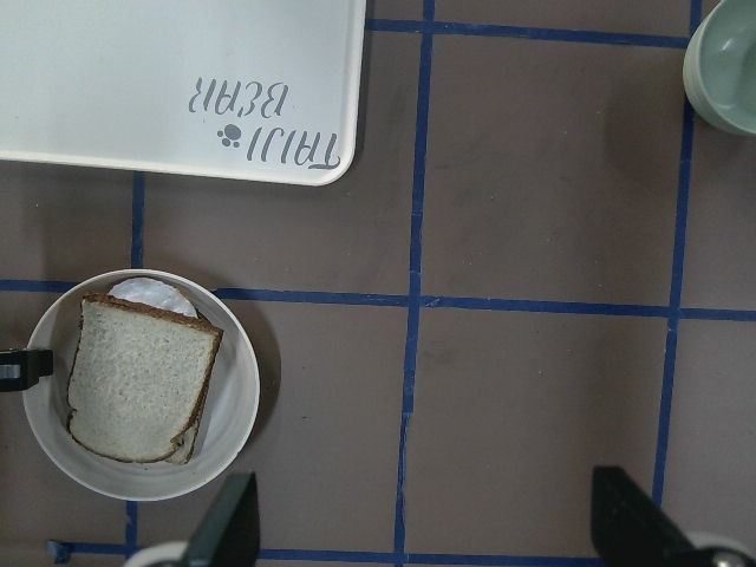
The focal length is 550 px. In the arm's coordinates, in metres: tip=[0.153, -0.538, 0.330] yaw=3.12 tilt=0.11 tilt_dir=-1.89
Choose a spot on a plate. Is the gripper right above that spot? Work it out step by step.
Plate: pixel (229, 414)
Where the gripper would land: (383, 345)
Gap right in the picture: about -0.137 m
Gap up in the picture: about -0.056 m
Picture right, in the arm's axes = (cos(yaw), sin(yaw)) = (cos(3.12), sin(3.12)) = (-1.000, 0.022)
Picture up, in the arm's axes = (-sin(yaw), cos(yaw)) = (-0.022, -1.000)
Move = gap right * picture right + gap up * picture up = -0.137 * (-1.000, 0.022) + (-0.056) * (-0.022, -1.000) = (0.138, 0.053) m
Goal = tip + move = (0.153, -0.538) + (0.138, 0.053) = (0.291, -0.485) m
Distance to move = sqrt(0.138^2 + 0.053^2) = 0.148 m
Lined up (within 0.02 m)? 0.148 >= 0.02, so no
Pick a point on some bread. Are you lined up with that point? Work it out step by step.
Bread: pixel (143, 363)
Where the gripper would land: (383, 345)
Gap right in the picture: about -0.196 m
Gap up in the picture: about -0.004 m
Picture right, in the arm's axes = (cos(yaw), sin(yaw)) = (cos(3.12), sin(3.12)) = (-1.000, 0.022)
Picture up, in the arm's axes = (-sin(yaw), cos(yaw)) = (-0.022, -1.000)
Move = gap right * picture right + gap up * picture up = -0.196 * (-1.000, 0.022) + (-0.004) * (-0.022, -1.000) = (0.196, 0.000) m
Goal = tip + move = (0.153, -0.538) + (0.196, 0.000) = (0.349, -0.538) m
Distance to move = sqrt(0.196^2 + 0.000^2) = 0.196 m
Lined up (within 0.02 m)? 0.196 >= 0.02, so no
